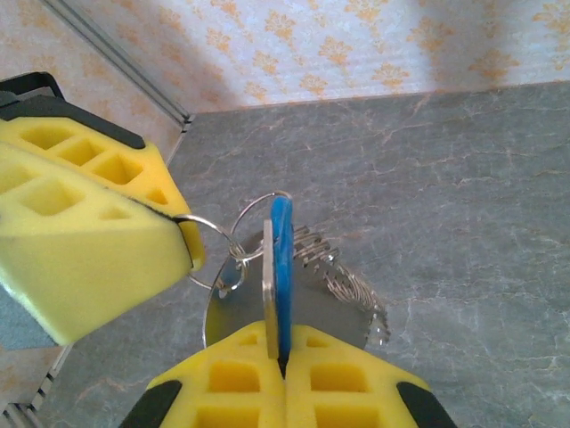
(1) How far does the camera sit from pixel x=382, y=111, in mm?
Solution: 566 mm
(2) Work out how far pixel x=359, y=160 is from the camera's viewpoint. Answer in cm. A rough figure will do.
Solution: 54 cm
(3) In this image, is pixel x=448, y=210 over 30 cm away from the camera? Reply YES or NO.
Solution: YES
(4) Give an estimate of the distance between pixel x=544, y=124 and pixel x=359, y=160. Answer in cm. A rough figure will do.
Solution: 24 cm
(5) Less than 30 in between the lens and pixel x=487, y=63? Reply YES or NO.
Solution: YES
